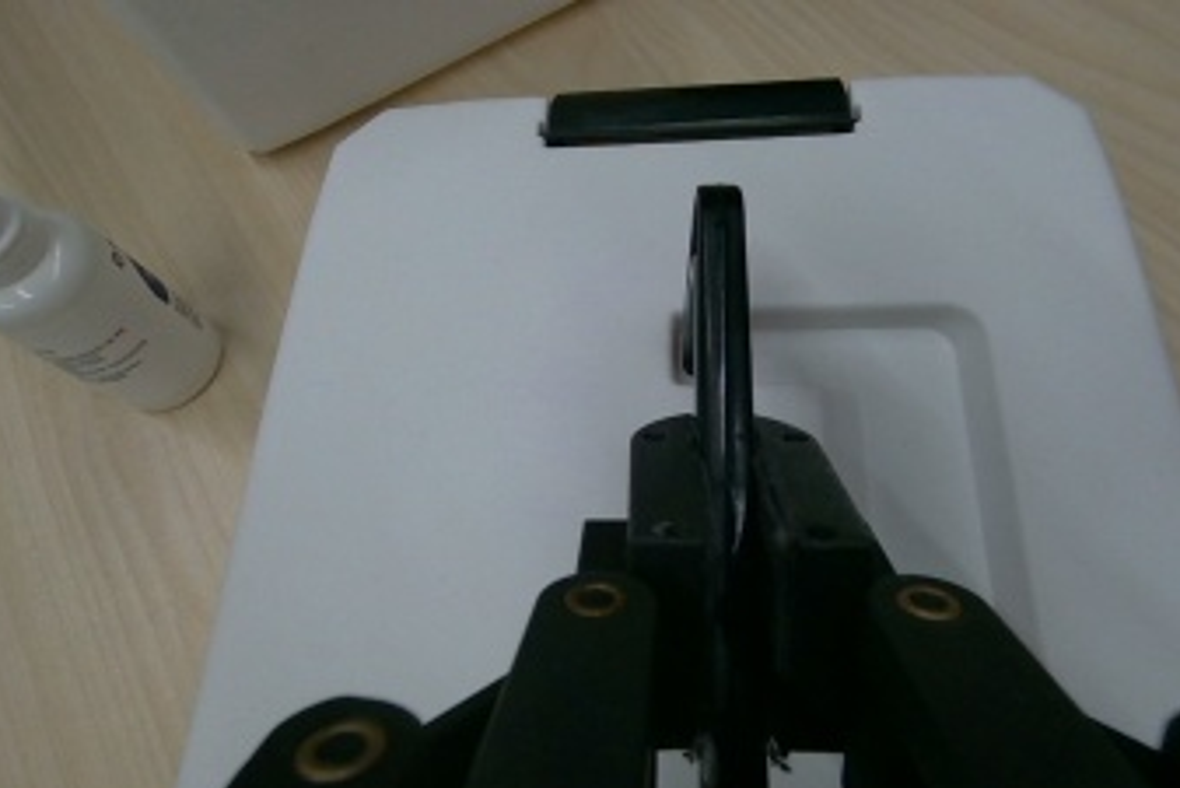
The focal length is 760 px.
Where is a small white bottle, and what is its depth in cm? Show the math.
Pixel: (50, 285)
Edge pixels: (11, 339), (80, 225)
Apparent size = sqrt((80 - 11)^2 + (339 - 225)^2) = 133 px
Real size ≈ 2.9 cm
Distance from the camera = focal length * real size / apparent size = 760 * 2.9 / 133 = 16.6 cm
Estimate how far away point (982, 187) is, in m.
0.178
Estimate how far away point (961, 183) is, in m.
0.179
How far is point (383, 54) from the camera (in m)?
0.222
